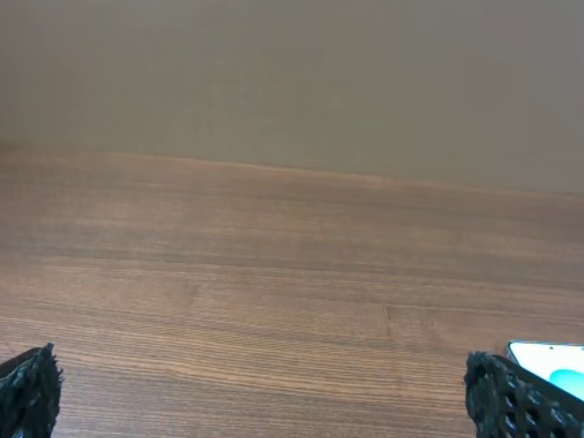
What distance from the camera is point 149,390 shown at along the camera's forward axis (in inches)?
11.38

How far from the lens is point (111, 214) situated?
48.2cm

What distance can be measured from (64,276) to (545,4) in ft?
1.976

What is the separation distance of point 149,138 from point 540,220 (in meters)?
0.535

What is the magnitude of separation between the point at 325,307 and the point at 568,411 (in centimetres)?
31.3

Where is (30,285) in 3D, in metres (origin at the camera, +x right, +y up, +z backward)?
(-0.227, -0.057, -0.367)

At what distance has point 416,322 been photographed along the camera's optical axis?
37.4cm

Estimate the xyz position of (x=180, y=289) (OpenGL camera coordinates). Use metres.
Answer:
(-0.099, -0.062, -0.382)

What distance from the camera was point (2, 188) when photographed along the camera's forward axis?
51.3 cm

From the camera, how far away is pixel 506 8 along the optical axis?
0.525 meters

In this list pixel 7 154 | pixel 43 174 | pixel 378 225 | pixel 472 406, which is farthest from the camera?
pixel 7 154

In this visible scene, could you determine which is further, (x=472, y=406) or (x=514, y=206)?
(x=514, y=206)

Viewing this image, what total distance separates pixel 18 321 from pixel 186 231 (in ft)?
0.597

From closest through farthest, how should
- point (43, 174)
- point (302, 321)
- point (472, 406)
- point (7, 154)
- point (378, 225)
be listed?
point (472, 406)
point (302, 321)
point (378, 225)
point (43, 174)
point (7, 154)

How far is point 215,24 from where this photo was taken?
0.543 metres

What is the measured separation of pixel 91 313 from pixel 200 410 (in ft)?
0.430

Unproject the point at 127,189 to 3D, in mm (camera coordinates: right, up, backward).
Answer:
(-206, 37, -537)

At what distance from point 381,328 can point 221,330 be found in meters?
0.130

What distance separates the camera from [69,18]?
0.545 meters

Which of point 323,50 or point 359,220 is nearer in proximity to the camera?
point 359,220

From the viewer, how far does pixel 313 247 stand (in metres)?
0.461

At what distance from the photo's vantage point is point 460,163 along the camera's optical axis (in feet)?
2.047
